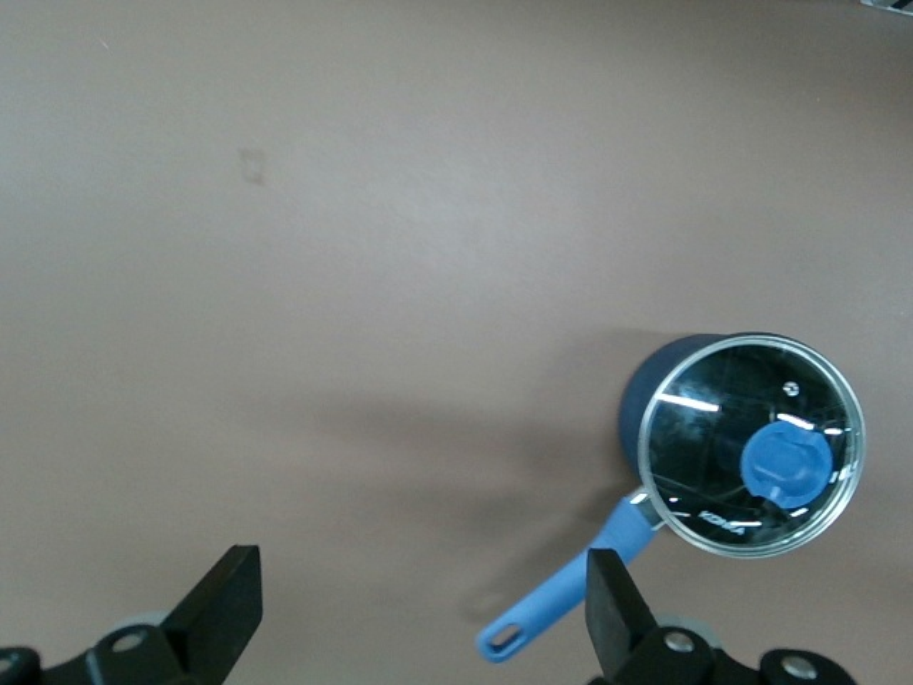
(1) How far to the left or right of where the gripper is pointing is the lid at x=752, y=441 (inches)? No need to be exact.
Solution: 8 inches right.
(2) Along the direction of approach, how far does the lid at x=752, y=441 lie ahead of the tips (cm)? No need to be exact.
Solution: ~20 centimetres.
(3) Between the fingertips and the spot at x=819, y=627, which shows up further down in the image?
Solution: The spot at x=819, y=627.
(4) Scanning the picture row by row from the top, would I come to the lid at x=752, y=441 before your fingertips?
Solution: Yes.
